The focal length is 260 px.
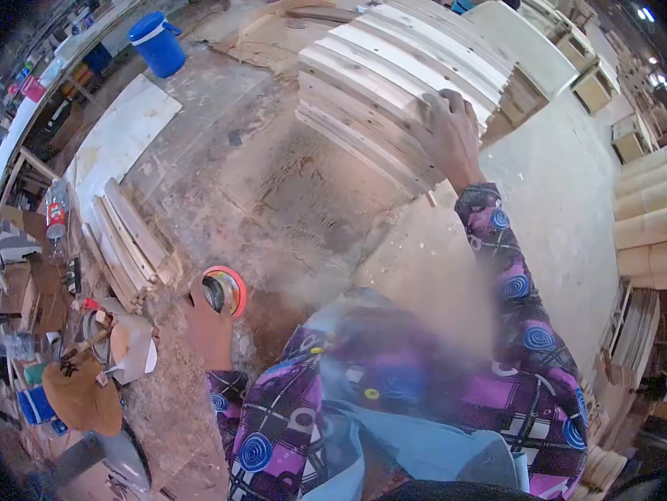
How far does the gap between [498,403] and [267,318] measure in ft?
1.381

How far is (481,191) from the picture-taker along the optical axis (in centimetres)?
28.2

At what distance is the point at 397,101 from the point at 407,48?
0.526 ft

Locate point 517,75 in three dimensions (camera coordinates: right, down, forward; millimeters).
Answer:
(1147, -1116, 1006)

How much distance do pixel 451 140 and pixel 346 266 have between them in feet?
1.000

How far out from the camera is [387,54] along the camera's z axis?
34.7 centimetres

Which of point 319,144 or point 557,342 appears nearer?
point 557,342

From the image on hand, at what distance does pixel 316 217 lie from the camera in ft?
1.680

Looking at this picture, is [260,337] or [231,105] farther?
[231,105]

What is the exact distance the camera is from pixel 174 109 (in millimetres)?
540

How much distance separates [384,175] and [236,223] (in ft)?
1.070

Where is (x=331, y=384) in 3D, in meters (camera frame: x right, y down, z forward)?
(-0.002, 0.121, 0.209)

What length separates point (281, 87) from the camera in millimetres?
558

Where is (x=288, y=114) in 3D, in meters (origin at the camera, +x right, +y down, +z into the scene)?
(-0.108, -0.324, 0.543)

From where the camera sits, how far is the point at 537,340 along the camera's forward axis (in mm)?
206

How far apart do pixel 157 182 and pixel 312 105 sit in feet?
1.399

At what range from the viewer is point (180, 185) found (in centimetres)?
52.0

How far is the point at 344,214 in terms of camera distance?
511 millimetres

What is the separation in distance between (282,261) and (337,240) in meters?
0.117

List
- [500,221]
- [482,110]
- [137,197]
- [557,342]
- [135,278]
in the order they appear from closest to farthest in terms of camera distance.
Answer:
[557,342] → [500,221] → [482,110] → [135,278] → [137,197]

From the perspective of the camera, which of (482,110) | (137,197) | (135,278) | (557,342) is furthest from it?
(137,197)

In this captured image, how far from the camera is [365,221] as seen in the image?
0.511m
